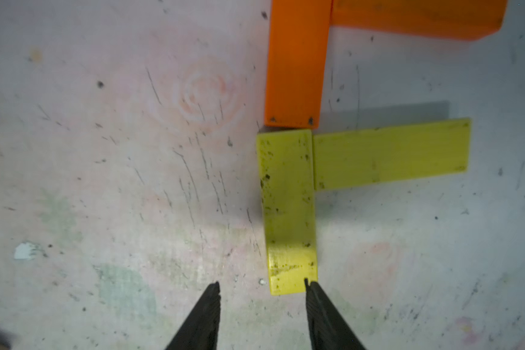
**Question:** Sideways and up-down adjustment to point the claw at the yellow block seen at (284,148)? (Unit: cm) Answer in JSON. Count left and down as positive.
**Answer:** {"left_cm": -1.3, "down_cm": -5.1}

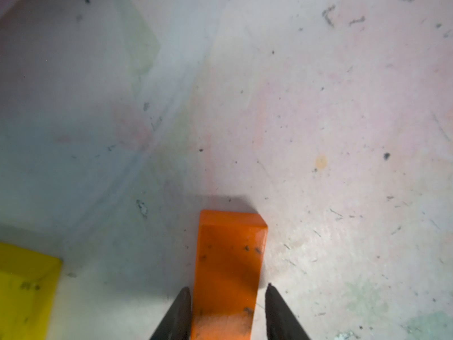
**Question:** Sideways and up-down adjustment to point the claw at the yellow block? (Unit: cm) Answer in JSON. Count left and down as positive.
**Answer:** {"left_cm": 8.6, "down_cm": -2.3}

